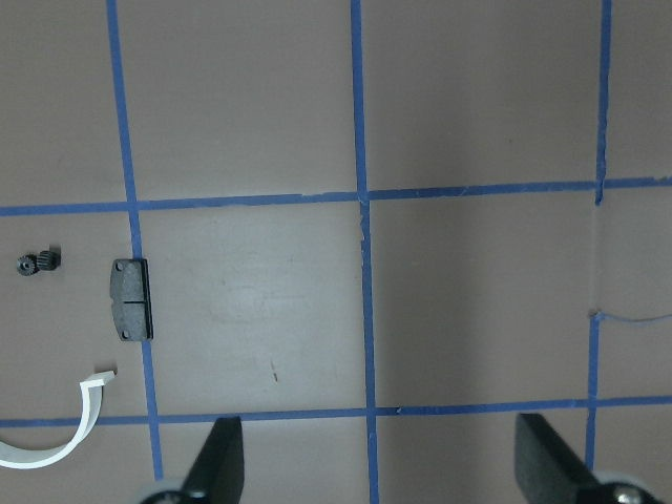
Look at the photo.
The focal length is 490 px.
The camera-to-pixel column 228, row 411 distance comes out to 53.6 cm.
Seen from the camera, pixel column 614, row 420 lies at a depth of 53.3 cm.
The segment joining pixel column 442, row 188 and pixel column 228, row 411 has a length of 33.4 cm.
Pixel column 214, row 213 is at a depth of 50.5 cm.
